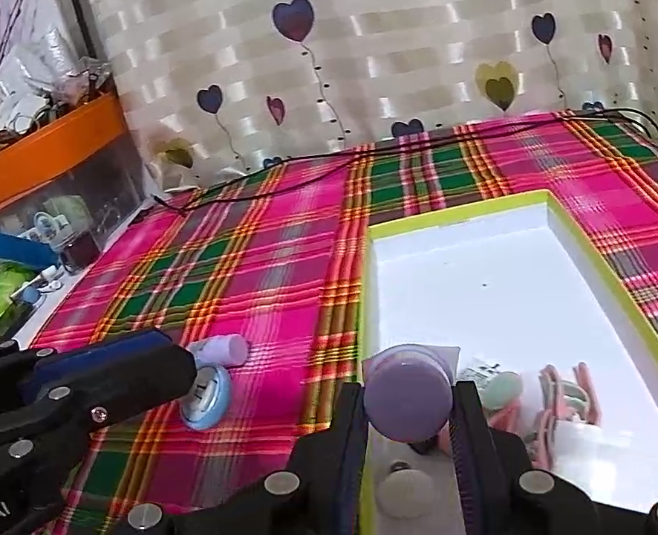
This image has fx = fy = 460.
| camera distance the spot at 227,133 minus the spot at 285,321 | 14.3 inches |
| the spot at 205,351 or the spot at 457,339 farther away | the spot at 205,351 |
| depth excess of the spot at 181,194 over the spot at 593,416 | 22.4 inches |
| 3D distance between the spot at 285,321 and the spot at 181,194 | 18.9 inches |
